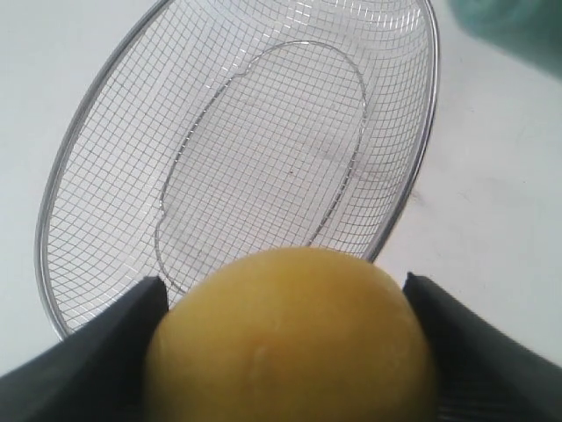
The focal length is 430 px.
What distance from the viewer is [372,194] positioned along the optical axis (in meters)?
0.295

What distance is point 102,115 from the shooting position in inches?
11.60

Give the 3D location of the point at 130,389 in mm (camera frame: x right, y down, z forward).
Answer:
(-32, 42, 93)

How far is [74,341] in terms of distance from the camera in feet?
0.274

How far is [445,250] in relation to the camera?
0.904ft

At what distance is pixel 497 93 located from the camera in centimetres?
30.0

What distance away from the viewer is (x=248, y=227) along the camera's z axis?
305 mm

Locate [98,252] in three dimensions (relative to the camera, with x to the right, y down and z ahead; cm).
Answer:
(-12.0, 4.1, 28.9)

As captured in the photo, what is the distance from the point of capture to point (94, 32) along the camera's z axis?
0.398m

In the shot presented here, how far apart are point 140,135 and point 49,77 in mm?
144

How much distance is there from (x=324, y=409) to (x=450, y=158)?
0.818 feet

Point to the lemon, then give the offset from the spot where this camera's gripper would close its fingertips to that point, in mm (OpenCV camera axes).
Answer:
[290,338], offset (0, -5, -39)

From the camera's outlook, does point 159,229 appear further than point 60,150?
Yes

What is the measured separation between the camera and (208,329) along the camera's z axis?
0.282ft

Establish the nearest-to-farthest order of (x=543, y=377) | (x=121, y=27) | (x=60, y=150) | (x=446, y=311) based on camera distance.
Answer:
(x=543, y=377)
(x=446, y=311)
(x=60, y=150)
(x=121, y=27)

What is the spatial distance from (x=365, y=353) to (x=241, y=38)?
297mm

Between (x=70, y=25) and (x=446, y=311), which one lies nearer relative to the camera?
(x=446, y=311)

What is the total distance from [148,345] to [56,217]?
0.671 feet

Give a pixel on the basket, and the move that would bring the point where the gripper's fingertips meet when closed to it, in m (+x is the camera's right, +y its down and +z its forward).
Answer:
(238, 168), offset (-0.032, -0.049, 0.201)
